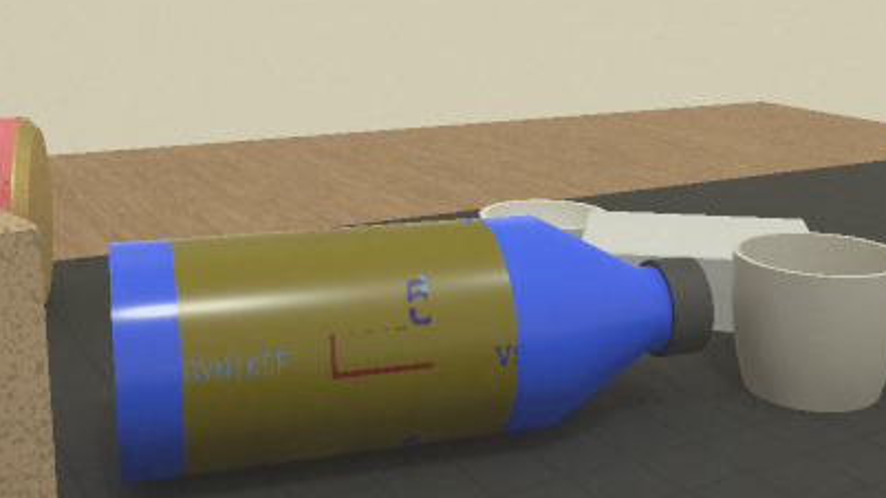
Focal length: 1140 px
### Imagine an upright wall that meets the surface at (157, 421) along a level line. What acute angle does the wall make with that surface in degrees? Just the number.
10

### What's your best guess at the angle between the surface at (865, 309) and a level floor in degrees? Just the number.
88

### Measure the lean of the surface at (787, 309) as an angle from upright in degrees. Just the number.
2

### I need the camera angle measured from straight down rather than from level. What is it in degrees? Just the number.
75

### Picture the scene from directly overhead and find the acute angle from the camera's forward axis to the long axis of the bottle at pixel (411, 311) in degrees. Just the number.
74

